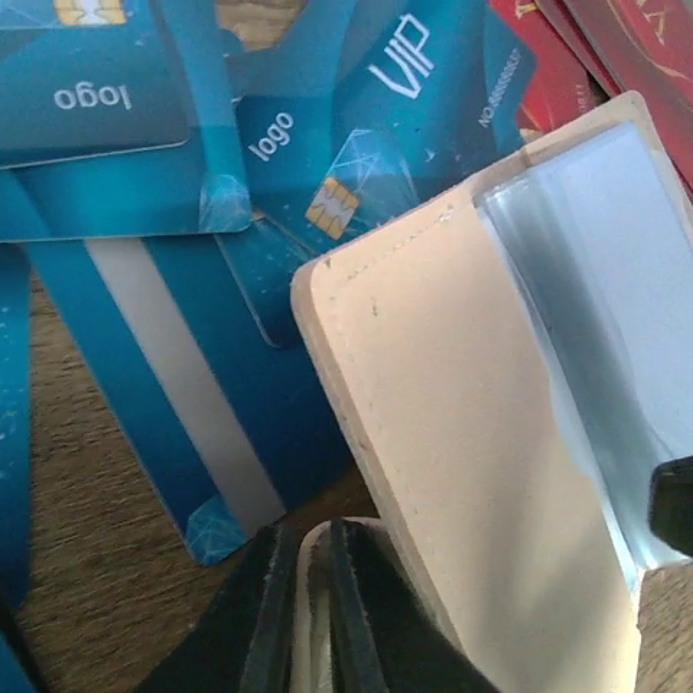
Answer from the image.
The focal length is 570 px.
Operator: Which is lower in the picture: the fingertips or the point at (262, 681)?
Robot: the point at (262, 681)
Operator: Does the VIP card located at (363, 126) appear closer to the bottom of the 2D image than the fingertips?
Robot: no
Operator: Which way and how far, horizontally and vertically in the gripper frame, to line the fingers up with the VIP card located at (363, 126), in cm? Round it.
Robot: right 1 centimeter, up 6 centimeters
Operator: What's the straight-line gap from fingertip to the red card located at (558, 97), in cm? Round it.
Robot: 13 centimeters
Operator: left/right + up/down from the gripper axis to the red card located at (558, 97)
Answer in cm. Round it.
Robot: right 6 centimeters and up 7 centimeters
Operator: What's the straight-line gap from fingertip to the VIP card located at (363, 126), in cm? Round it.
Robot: 9 centimeters
